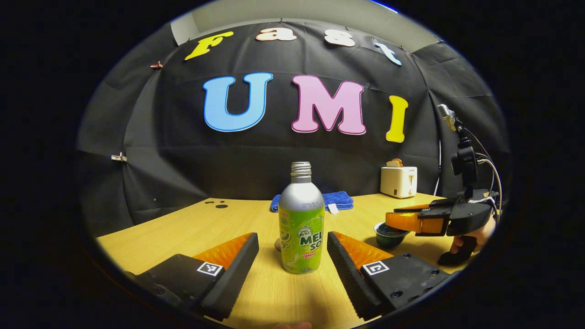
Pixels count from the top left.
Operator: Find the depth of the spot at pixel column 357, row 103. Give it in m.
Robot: I'd say 0.512 m.
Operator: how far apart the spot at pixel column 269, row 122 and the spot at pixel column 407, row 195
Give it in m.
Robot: Around 0.690 m, point to point.
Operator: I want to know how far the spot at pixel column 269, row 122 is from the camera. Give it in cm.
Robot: The spot at pixel column 269, row 122 sits about 49.5 cm away.
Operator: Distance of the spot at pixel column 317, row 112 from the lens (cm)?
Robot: It's 50.0 cm away.
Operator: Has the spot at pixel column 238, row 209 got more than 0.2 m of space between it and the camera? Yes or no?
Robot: yes
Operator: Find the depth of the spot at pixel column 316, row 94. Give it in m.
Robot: Roughly 0.488 m.
